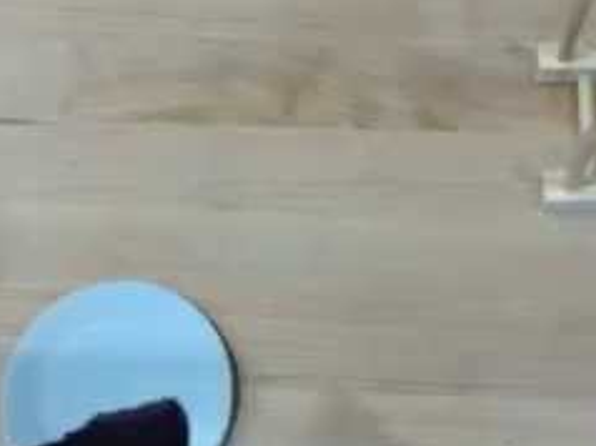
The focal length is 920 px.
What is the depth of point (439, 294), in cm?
45.4
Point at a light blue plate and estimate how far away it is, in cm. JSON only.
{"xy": [123, 349], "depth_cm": 45.2}
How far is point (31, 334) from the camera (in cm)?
45.4
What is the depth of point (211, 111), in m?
0.48
